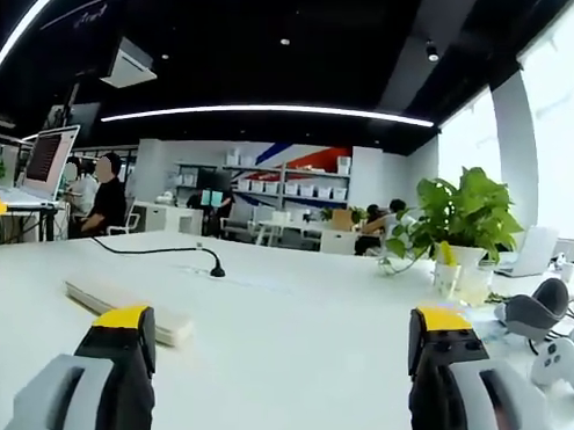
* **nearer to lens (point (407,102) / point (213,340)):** point (213,340)
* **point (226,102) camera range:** 13.2 feet
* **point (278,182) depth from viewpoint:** 17.0 feet
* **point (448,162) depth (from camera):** 10.8 feet
